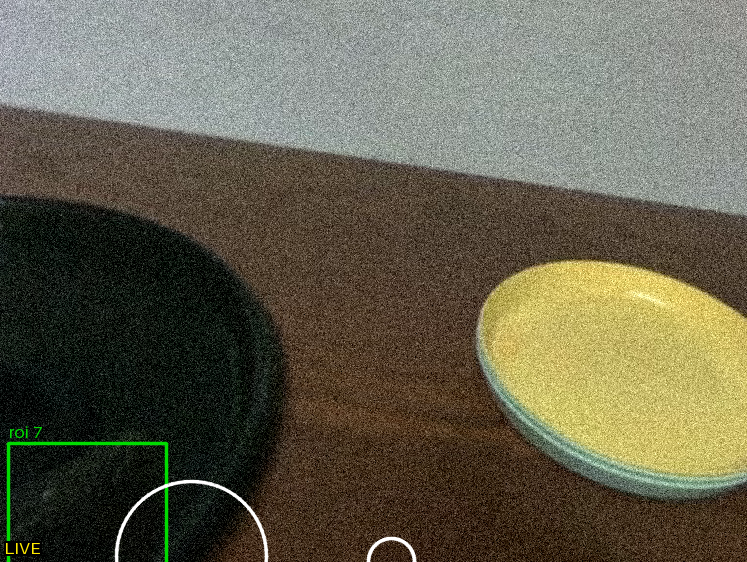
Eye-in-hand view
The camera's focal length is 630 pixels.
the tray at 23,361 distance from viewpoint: 0.308 meters
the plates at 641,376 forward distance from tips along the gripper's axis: 0.242 meters
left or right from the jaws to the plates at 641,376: right
